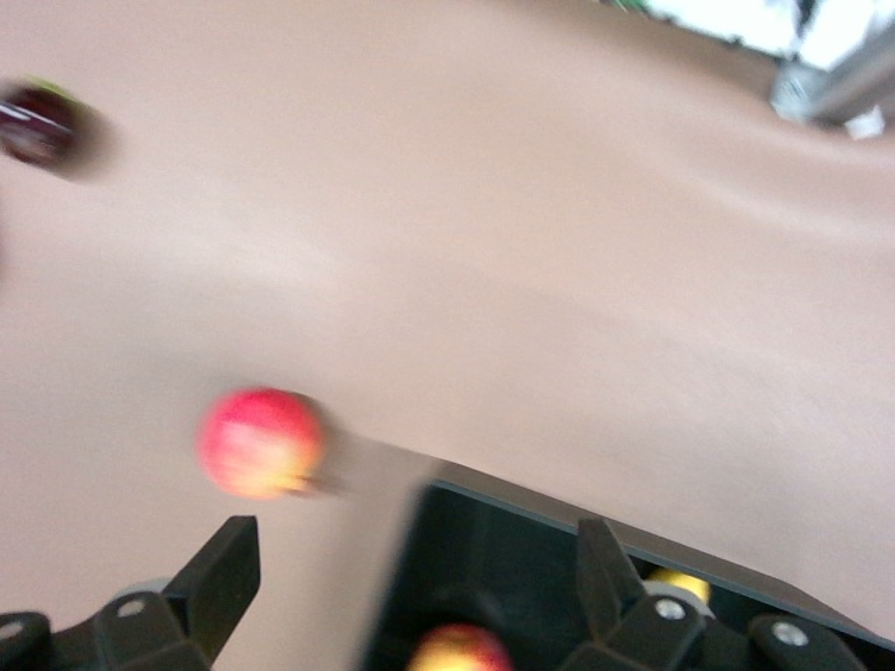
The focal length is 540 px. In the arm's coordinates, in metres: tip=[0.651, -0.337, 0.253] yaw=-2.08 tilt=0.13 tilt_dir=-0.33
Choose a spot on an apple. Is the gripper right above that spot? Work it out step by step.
Apple: at (460, 652)
Where the gripper would land: (447, 432)
Offset right in the image ≈ 0.008 m
Offset up in the image ≈ -0.143 m
Image right, in the arm's axes = (cos(yaw), sin(yaw)) = (cos(-2.08), sin(-2.08)) = (-0.487, -0.873)
Image up, in the arm's axes = (-sin(yaw), cos(yaw)) = (0.873, -0.487)
Move = offset right × image right + offset up × image up = 0.008 × (-0.487, -0.873) + (-0.143) × (0.873, -0.487) = (-0.129, 0.063) m
Target = tip + move = (0.651, -0.337) + (-0.129, 0.063) = (0.522, -0.274) m
Length of the move = √((-0.129)² + 0.063²) = 0.144 m
Lined up (within 0.02 m)? 0.144 ≥ 0.02, so no
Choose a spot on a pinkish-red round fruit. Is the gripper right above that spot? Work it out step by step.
Pinkish-red round fruit: at (262, 442)
Where the gripper would land: (447, 432)
Offset right in the image ≈ -0.122 m
Offset up in the image ≈ 0.004 m
Image right, in the arm's axes = (cos(yaw), sin(yaw)) = (cos(-2.08), sin(-2.08)) = (-0.487, -0.873)
Image up, in the arm's axes = (-sin(yaw), cos(yaw)) = (0.873, -0.487)
Move = offset right × image right + offset up × image up = -0.122 × (-0.487, -0.873) + 0.004 × (0.873, -0.487) = (0.063, 0.105) m
Target = tip + move = (0.651, -0.337) + (0.063, 0.105) = (0.714, -0.232) m
Length of the move = √(0.063² + 0.105²) = 0.122 m
Lined up (within 0.02 m)? 0.122 ≥ 0.02, so no
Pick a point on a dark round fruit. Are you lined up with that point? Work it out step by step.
Dark round fruit: at (42, 126)
Where the gripper would land: (447, 432)
Offset right in the image ≈ -0.293 m
Offset up in the image ≈ 0.235 m
Image right, in the arm's axes = (cos(yaw), sin(yaw)) = (cos(-2.08), sin(-2.08)) = (-0.487, -0.873)
Image up, in the arm's axes = (-sin(yaw), cos(yaw)) = (0.873, -0.487)
Move = offset right × image right + offset up × image up = -0.293 × (-0.487, -0.873) + 0.235 × (0.873, -0.487) = (0.348, 0.141) m
Target = tip + move = (0.651, -0.337) + (0.348, 0.141) = (0.999, -0.196) m
Length of the move = √(0.348² + 0.141²) = 0.375 m
Lined up (within 0.02 m)? 0.375 ≥ 0.02, so no
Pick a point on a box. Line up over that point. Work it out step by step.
Box: at (546, 552)
Where the gripper would land: (447, 432)
Offset right in the image ≈ 0.075 m
Offset up in the image ≈ -0.095 m
Image right, in the arm's axes = (cos(yaw), sin(yaw)) = (cos(-2.08), sin(-2.08)) = (-0.487, -0.873)
Image up, in the arm's axes = (-sin(yaw), cos(yaw)) = (0.873, -0.487)
Move = offset right × image right + offset up × image up = 0.075 × (-0.487, -0.873) + (-0.095) × (0.873, -0.487) = (-0.119, -0.019) m
Target = tip + move = (0.651, -0.337) + (-0.119, -0.019) = (0.532, -0.356) m
Length of the move = √((-0.119)² + (-0.019)²) = 0.121 m
Already lined up (within 0.02 m)? 0.121 ≥ 0.02, so no
